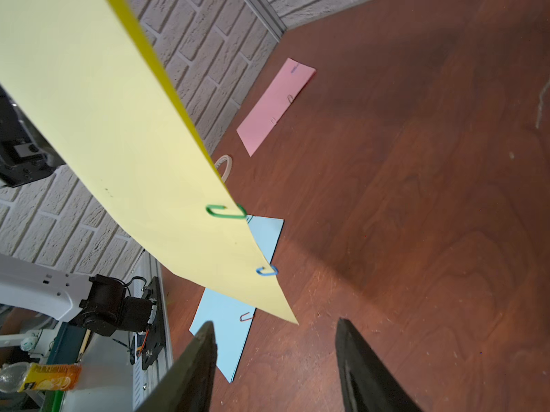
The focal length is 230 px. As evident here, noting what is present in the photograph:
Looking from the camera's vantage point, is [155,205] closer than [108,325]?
Yes

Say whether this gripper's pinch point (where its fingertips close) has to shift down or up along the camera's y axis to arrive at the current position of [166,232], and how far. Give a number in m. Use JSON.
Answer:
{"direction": "up", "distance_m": 0.033}

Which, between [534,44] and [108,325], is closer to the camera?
[534,44]

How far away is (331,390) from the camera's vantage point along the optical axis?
209mm

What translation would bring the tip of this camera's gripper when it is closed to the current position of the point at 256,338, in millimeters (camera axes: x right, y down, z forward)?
(-25, 106, 197)

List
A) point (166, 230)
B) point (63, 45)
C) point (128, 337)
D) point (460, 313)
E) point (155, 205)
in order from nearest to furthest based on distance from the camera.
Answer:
point (63, 45)
point (155, 205)
point (166, 230)
point (460, 313)
point (128, 337)

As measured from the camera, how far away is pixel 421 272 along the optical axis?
0.194 metres

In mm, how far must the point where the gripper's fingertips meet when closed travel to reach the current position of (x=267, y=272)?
50

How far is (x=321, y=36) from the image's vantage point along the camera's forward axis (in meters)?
0.479

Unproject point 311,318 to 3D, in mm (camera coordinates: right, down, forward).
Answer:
(40, 112, 250)

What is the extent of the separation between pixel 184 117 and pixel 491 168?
0.235 meters

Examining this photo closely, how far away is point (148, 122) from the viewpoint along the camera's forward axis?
6.9 centimetres

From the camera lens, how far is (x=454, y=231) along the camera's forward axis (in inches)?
7.39

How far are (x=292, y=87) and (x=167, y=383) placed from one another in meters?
0.505

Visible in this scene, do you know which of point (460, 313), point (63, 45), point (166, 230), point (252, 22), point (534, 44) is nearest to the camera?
point (63, 45)

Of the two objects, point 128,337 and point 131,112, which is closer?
point 131,112

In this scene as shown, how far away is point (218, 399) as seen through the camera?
0.980ft

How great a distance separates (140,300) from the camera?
1.629 feet

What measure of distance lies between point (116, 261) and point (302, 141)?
0.703 meters

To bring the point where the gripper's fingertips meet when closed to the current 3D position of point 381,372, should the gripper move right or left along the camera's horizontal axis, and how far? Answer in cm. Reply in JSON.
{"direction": "right", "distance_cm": 2.8}

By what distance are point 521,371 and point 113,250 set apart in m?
0.871

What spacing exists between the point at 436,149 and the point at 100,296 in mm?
575

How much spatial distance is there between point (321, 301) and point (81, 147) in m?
0.232

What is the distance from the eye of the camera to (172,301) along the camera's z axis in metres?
0.493

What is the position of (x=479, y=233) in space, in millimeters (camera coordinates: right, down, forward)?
(157, 19, 176)

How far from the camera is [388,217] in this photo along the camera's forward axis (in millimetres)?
232

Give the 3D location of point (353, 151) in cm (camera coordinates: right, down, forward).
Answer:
(10.1, -6.7, 29.9)
